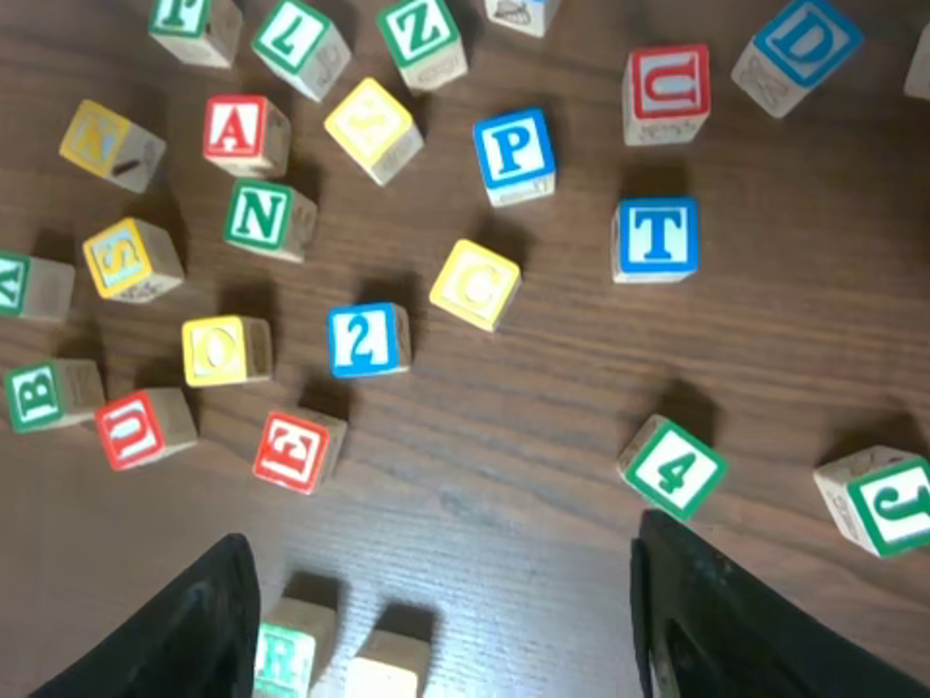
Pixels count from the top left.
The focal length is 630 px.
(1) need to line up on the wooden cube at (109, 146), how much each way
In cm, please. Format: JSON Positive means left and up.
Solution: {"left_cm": 15.4, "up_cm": 3.4}
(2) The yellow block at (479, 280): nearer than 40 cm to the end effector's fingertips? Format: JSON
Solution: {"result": true}
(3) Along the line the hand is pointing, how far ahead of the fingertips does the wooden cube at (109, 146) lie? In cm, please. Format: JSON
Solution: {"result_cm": 23.9}
